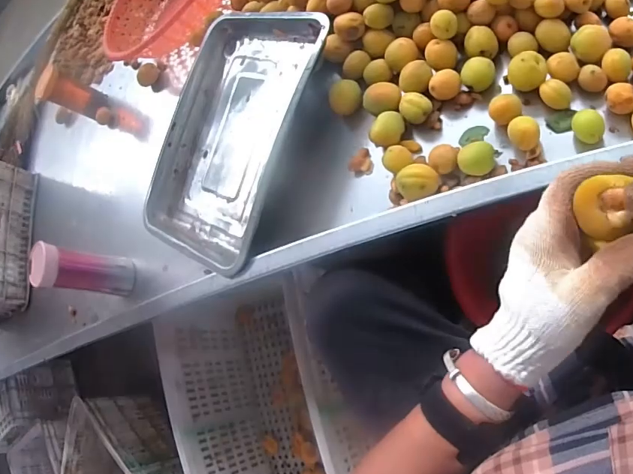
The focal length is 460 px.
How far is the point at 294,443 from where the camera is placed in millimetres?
957

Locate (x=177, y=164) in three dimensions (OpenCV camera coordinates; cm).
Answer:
(-23.0, -11.3, 71.3)

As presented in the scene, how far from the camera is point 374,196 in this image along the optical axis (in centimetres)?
56.0

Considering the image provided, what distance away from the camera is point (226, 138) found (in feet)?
2.209

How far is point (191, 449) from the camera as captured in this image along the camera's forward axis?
33.08 inches

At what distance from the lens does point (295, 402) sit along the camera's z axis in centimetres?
98.3

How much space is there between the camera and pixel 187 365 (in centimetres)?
93.8

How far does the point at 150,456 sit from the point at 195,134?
0.776m

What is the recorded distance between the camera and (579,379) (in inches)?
11.91

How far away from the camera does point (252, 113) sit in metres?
0.647

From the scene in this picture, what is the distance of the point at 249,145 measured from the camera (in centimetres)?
64.3

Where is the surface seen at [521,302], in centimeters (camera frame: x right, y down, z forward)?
(12.3, 4.0, 25.6)

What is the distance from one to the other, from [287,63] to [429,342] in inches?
16.58

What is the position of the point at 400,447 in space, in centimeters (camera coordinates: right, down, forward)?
(5.0, 14.2, 28.7)
